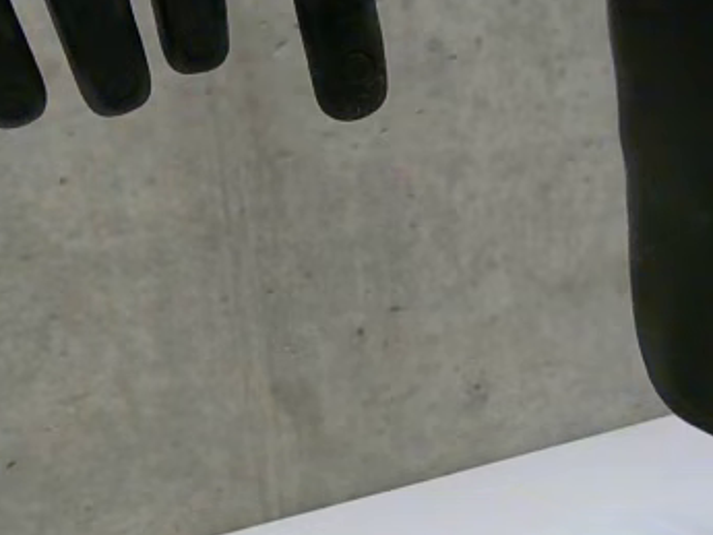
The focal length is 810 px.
depth of the surface at 54,96	62.3 cm
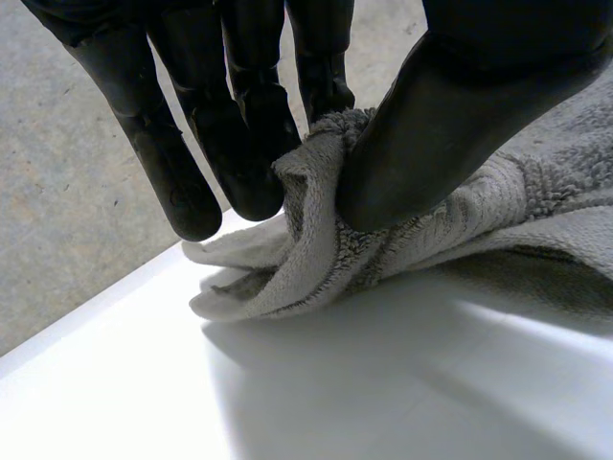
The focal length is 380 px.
depth of the surface at 26,51	49.5 cm
